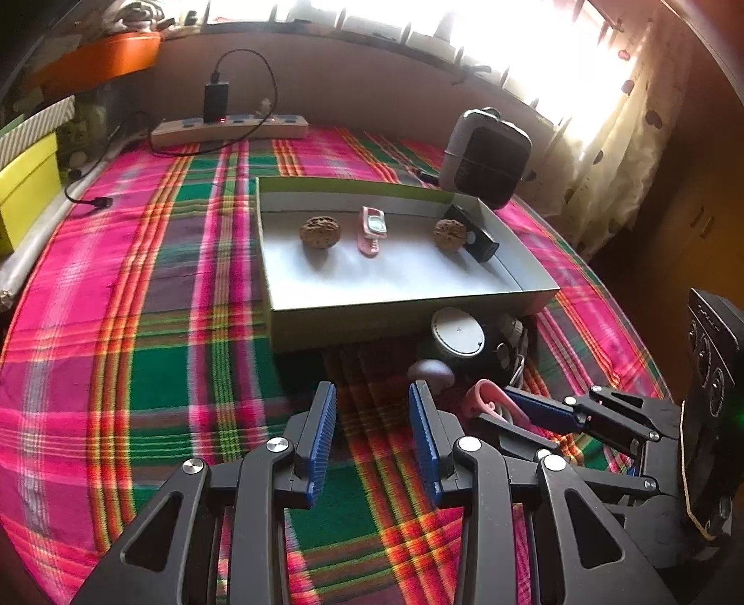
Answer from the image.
<question>Which side edge of the image does the white round lid manage to be nearer to than the power strip, right or left?
A) left
B) right</question>
<answer>B</answer>
<question>Suppose the camera faces due south. Is the power strip on the west or east side of the white round lid?
A) west
B) east</question>
<answer>B</answer>
<question>Would the lens need a longer focus distance for the power strip than for the white round lid?
A) yes
B) no</question>
<answer>A</answer>
<question>Assuming they are the same real size, which would fill more of this camera's frame, the white round lid or the power strip?
A) the power strip
B) the white round lid</question>
<answer>B</answer>
